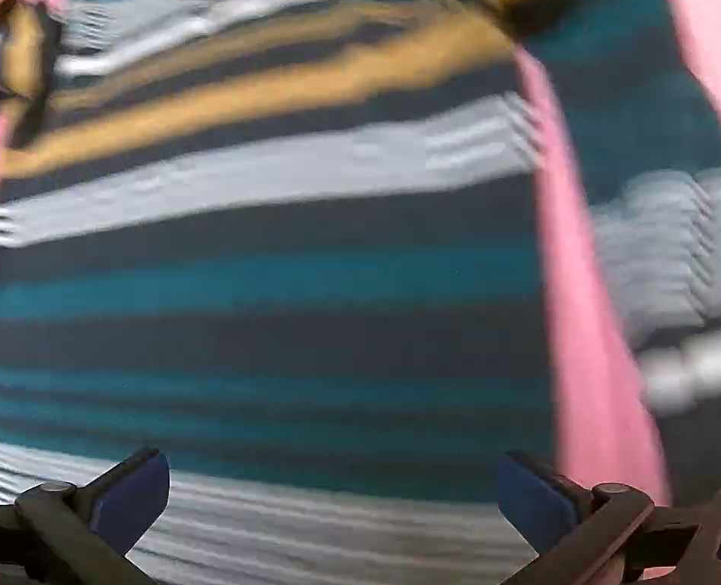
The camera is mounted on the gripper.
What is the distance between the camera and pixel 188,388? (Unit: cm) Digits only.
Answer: 27.8
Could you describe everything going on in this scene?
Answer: A piece of striped fabric in dark grey, teal, white and mustard yellow fills most of the view, lying over something pink. More fabric with similar colours is at the right, and the picture is rather blurry. Two gripper fingers with dark blue pads reach in from the bottom corners.
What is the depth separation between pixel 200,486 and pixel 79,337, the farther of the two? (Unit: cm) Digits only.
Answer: 5.5
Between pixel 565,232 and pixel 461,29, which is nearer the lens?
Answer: pixel 565,232
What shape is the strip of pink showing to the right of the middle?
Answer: It is a long, narrow wedge that widens toward the bottom.
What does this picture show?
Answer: It shows a blurry close-up of striped cloth with pink showing beside it and a gripper's two fingers at the bottom.
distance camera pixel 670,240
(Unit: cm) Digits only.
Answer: 21.3
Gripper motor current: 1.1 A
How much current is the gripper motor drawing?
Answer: 1.1 A
